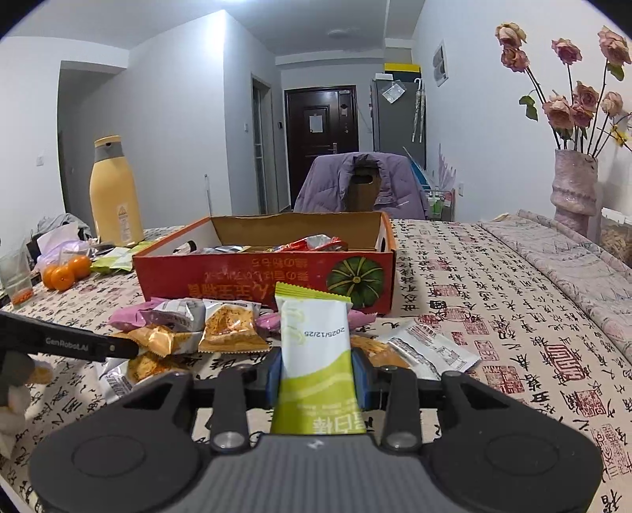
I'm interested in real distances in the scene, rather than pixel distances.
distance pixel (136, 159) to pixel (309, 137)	2.7 metres
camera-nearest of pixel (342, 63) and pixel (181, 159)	pixel (181, 159)
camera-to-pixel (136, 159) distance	2.7 metres
